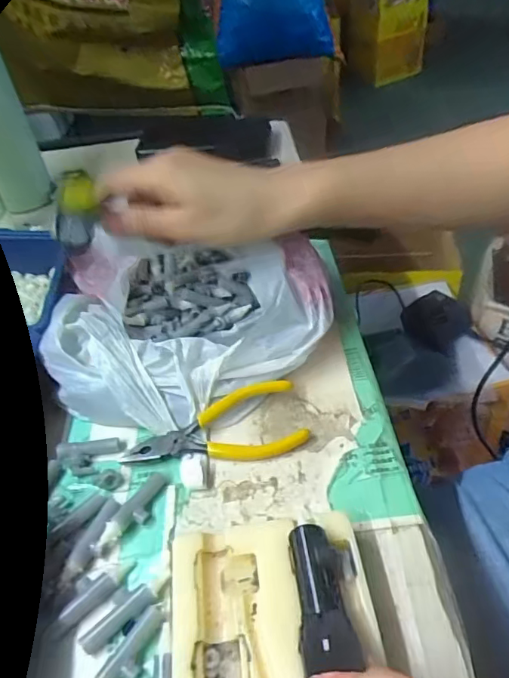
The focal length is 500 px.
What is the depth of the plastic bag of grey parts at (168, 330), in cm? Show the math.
Opposite edges: (46, 328), (329, 328)
Real size parallel to the image plane ≈ 21.0 cm
Apparent size = 329 - 46 = 283 px
Depth = focal length * real size / apparent size = 500 * 21.0 / 283 = 37.1 cm
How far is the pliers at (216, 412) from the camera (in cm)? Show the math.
Opposite edges: (135, 446), (292, 388)
Real size parallel to the image plane ≈ 10.2 cm
Apparent size = sqrt((292 - 135)^2 + (446 - 388)^2) = 167 px
Depth = focal length * real size / apparent size = 500 * 10.2 / 167 = 30.5 cm
